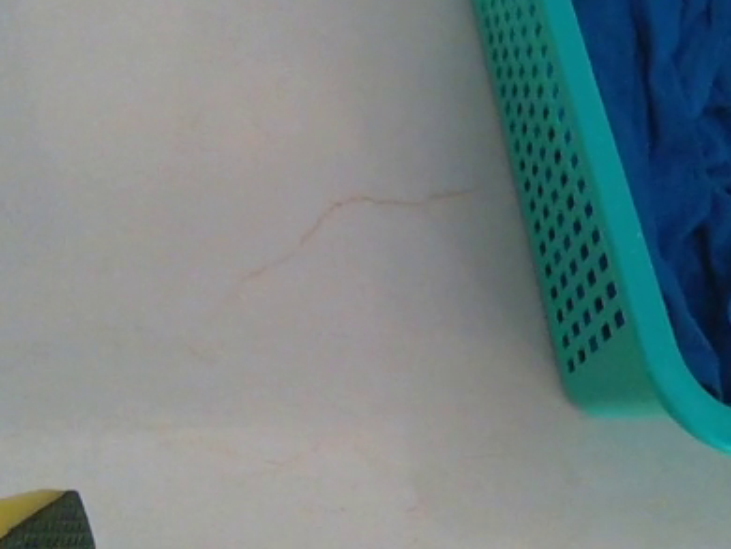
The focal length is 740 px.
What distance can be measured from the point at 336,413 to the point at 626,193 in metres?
0.132

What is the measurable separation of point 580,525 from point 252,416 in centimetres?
13.4

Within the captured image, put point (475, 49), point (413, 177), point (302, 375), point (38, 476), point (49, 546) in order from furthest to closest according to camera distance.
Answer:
point (475, 49)
point (413, 177)
point (302, 375)
point (38, 476)
point (49, 546)

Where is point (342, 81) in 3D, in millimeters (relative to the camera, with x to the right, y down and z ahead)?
(-10, -90, 346)

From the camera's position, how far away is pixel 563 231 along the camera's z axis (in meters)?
0.284

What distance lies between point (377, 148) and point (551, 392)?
133 mm

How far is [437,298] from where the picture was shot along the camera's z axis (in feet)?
1.022

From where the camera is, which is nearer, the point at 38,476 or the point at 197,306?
the point at 38,476

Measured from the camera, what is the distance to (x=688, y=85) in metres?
0.332

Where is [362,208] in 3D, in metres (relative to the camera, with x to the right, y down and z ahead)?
(-0.001, -0.028, 0.320)

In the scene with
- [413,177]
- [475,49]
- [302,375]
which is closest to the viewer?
[302,375]

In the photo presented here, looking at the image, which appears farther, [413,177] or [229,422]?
[413,177]

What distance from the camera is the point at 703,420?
0.649 ft

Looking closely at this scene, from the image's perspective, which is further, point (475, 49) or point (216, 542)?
point (475, 49)

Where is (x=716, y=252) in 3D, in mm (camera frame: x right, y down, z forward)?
(153, -10, 306)

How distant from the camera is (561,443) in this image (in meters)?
0.298

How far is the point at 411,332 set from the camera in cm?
30.1

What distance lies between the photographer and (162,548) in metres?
0.247

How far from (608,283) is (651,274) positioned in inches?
1.27

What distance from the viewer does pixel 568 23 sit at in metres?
0.252

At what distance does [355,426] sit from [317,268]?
65 mm

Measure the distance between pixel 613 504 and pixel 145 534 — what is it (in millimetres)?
177

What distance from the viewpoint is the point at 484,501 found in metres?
0.279
